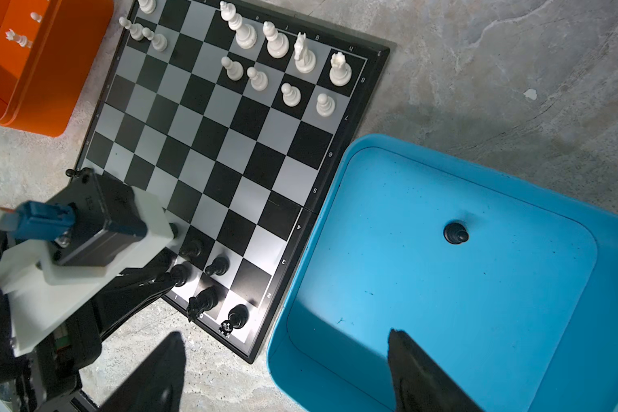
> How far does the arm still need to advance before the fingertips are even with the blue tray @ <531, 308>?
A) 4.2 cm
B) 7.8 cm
B)
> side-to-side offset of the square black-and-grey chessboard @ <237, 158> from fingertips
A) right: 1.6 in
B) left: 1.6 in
B)
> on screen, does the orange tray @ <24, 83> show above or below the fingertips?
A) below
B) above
B)
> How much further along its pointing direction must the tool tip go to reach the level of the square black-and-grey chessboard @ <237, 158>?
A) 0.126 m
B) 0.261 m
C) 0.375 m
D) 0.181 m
D)
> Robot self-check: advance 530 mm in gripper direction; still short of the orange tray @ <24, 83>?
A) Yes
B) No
B)
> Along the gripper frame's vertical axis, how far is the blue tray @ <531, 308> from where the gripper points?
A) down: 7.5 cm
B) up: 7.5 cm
A)
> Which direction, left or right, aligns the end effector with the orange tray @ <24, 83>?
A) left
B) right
A)
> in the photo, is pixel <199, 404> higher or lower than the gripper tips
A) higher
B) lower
B)
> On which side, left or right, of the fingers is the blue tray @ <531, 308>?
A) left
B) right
B)
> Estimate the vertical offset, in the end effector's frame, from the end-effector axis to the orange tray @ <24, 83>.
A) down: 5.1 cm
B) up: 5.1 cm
B)
